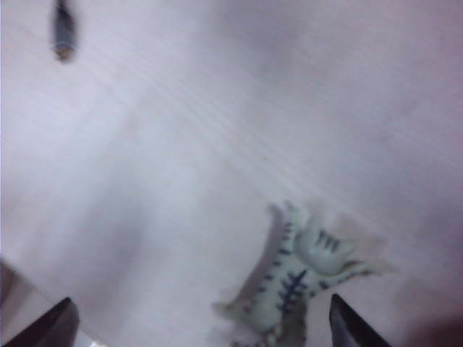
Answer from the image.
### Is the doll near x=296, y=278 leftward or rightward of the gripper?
Right

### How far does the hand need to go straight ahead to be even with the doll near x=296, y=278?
1.7 centimetres

